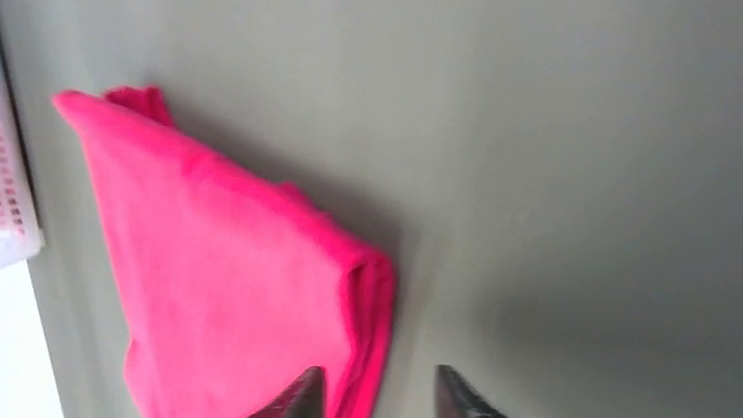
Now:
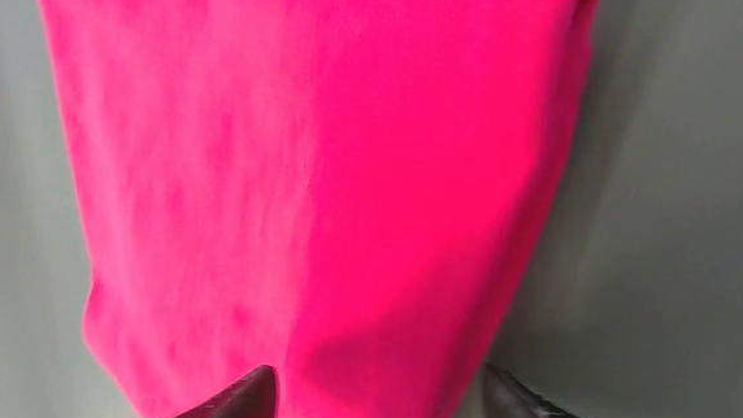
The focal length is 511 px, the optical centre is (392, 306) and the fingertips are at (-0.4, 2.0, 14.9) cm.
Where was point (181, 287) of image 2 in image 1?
[177, 372]
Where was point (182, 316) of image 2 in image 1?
[178, 391]
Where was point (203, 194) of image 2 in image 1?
[187, 316]
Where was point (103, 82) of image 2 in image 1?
[127, 216]
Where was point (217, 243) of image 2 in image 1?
[196, 351]
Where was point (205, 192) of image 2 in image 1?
[188, 316]
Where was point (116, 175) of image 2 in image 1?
[139, 281]
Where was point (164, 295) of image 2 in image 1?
[168, 374]
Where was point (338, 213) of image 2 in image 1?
[253, 361]
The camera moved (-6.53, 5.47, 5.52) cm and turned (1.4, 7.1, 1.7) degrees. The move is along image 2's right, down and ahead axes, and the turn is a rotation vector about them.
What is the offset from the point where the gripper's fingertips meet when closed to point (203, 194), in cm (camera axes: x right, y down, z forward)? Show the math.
In image 1: (187, 316)
Lens distortion: small
Without the rotation = (187, 316) rotated by (-1.4, -7.1, -1.7) degrees = (110, 337)
Parallax in y = 337 − 194 = 143 px
Pixels from centre = 337 − 306 = 31 px
Depth = (focal length × move down − pixels from centre × move ahead) / parallax = (511 × 5.47 − 31 × 5.52) / 143 = (2795.17 − 171.12) / 143 = 2624.05 / 143 = 18.4 cm
Right of the camera = (x − centre x) × depth / focal length = (203 − 392) × 18.4 / 511 = -6.8 cm
Down from the camera = (y − centre y) × depth / focal length = (194 − 306) × 18.4 / 511 = -4.0 cm
Offset = (right, down, depth) − fingertips = (-6.8, -4.0, 18.4) − (-0.4, 2.0, 14.9) = (-6.4, -6.0, 3.5) cm
Would the fingertips close on that exact spot? no
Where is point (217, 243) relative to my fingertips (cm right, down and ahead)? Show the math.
In image 1: (196, 351)
Lens distortion: small
Without the rotation = (196, 351) rotated by (-1.4, -7.1, -1.7) degrees = (120, 374)
Parallax in y = 374 − 243 = 131 px
Pixels from centre = 374 − 306 = 68 px
Depth = (focal length × move down − pixels from centre × move ahead) / parallax = (511 × 5.47 − 68 × 5.52) / 131 = (2795.17 − 375.36) / 131 = 2419.81 / 131 = 18.5 cm
Right of the camera = (x − centre x) × depth / focal length = (217 − 392) × 18.5 / 511 = -6.3 cm
Down from the camera = (y − centre y) × depth / focal length = (243 − 306) × 18.5 / 511 = -2.3 cm
Offset = (right, down, depth) − fingertips = (-6.3, -2.3, 18.5) − (-0.4, 2.0, 14.9) = (-5.9, -4.3, 3.6) cm
Would the fingertips close on that exact spot? no
